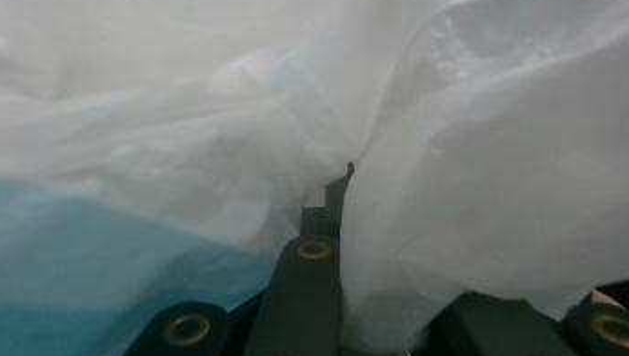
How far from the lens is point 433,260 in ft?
0.22

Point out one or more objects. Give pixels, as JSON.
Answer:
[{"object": "bag", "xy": [499, 153]}]

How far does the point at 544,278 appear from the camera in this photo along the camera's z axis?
0.06m

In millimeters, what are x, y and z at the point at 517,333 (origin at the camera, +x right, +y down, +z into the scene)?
(29, 22, 56)

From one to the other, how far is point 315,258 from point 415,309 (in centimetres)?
2.0

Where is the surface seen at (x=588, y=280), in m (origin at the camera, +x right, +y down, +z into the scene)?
(0.044, 0.017, 0.063)

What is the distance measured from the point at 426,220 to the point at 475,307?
0.02 m

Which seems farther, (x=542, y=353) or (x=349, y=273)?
(x=349, y=273)

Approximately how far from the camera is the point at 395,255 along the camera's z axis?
0.07m

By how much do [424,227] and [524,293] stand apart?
19mm

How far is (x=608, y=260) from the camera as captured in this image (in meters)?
0.06

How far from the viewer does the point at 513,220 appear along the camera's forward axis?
63 millimetres

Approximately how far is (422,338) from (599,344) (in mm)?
26

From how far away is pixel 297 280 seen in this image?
2.70 inches

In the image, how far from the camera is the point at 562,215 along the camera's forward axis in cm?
6.1

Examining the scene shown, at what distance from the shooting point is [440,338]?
0.216 ft
